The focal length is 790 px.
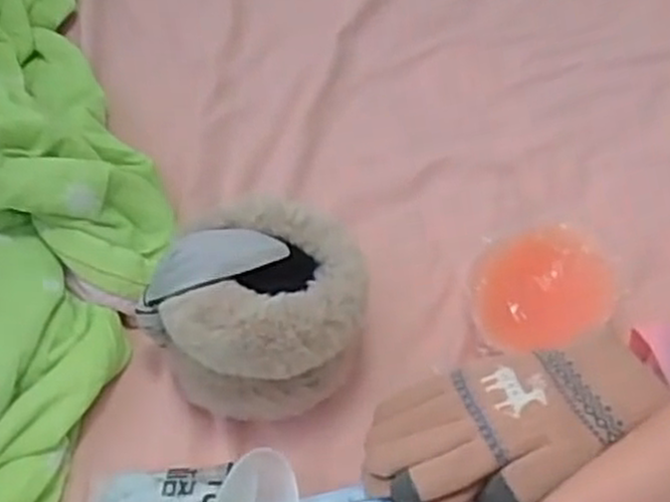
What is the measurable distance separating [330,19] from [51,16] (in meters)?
0.281

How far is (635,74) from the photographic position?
797 millimetres

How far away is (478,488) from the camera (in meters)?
0.498

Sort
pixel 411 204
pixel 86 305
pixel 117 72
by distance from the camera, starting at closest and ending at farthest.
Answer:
1. pixel 86 305
2. pixel 411 204
3. pixel 117 72

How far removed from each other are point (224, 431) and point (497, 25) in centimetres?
51.5

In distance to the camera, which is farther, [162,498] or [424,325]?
[424,325]

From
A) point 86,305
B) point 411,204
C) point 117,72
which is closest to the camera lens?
point 86,305

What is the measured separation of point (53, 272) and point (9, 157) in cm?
9.5

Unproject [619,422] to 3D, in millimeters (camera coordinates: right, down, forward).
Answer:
(181, 109, 501)

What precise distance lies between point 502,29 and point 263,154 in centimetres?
29.6

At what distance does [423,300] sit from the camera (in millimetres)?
647

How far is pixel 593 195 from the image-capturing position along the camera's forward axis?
691 millimetres

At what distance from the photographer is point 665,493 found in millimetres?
384

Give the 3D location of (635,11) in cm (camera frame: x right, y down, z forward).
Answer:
(32.6, -26.0, 85.4)

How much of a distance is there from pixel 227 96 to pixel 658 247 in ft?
1.373

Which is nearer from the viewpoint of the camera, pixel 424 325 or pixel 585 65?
pixel 424 325

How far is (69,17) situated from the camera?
0.820 m

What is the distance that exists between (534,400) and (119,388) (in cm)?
30.1

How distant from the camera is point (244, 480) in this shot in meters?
0.525

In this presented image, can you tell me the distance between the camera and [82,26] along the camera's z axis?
815 mm

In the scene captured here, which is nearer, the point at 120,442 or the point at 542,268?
the point at 120,442

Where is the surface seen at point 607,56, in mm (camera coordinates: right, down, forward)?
(280, -200, 809)

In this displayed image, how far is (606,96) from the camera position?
30.49 inches
